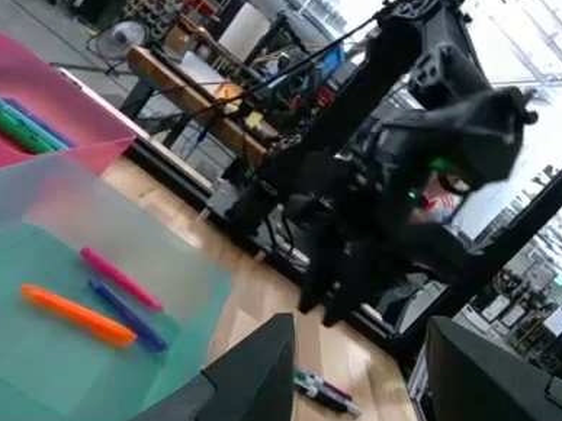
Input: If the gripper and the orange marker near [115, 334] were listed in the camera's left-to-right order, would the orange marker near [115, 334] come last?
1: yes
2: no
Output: 2: no
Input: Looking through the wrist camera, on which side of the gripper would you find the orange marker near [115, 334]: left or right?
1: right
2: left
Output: 2: left
